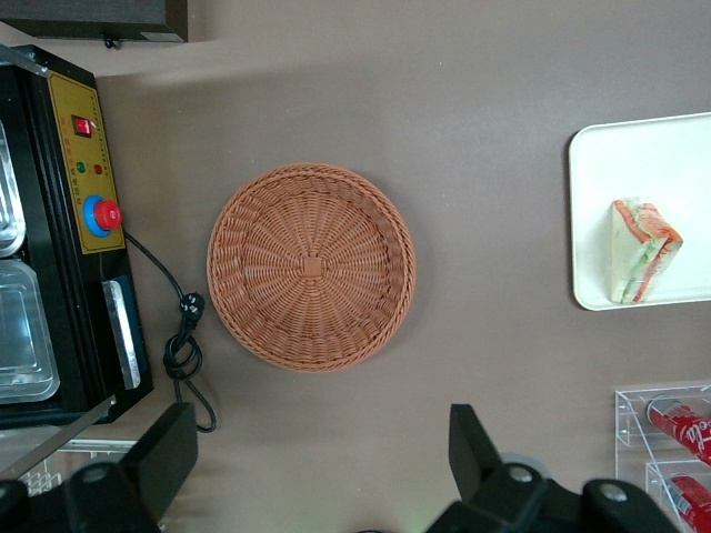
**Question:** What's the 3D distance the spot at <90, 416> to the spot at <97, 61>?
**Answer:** Measured in 3D, the distance from the spot at <90, 416> to the spot at <97, 61> is 0.498 metres.

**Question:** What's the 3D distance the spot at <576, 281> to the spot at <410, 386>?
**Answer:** Measured in 3D, the distance from the spot at <576, 281> to the spot at <410, 386> is 0.294 metres.

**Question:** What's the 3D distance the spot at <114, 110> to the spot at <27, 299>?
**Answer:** Measured in 3D, the distance from the spot at <114, 110> to the spot at <27, 299> is 0.293 metres.

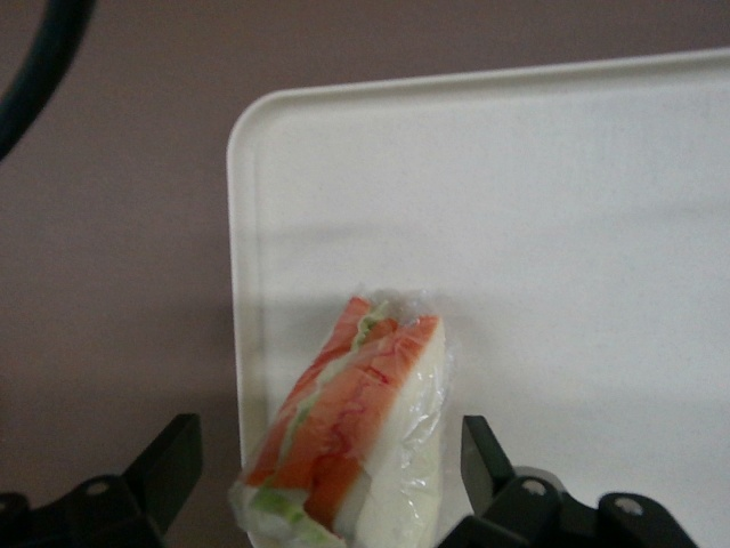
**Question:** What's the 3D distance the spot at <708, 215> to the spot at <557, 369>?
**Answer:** Measured in 3D, the distance from the spot at <708, 215> to the spot at <557, 369> is 0.099 metres.

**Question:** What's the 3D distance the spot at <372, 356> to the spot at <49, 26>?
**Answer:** Measured in 3D, the distance from the spot at <372, 356> to the spot at <49, 26> is 0.276 metres.

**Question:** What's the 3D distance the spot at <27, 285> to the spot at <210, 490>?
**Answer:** Measured in 3D, the distance from the spot at <27, 285> to the spot at <210, 490> is 0.174 metres.

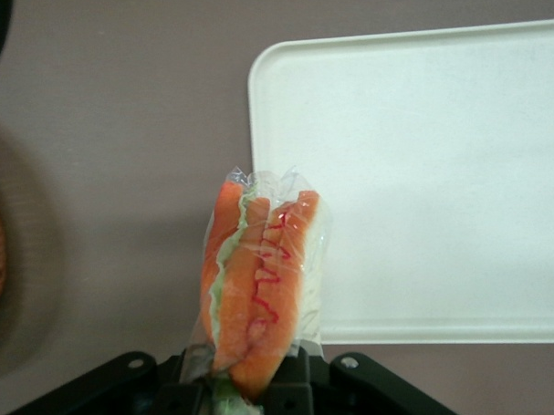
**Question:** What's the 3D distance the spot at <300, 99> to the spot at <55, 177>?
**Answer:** Measured in 3D, the distance from the spot at <300, 99> to the spot at <55, 177> is 0.245 metres.

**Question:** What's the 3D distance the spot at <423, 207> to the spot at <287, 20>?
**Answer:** Measured in 3D, the distance from the spot at <423, 207> to the spot at <287, 20> is 0.198 metres.

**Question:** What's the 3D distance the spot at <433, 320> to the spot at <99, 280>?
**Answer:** Measured in 3D, the distance from the spot at <433, 320> to the spot at <99, 280> is 0.322 metres.

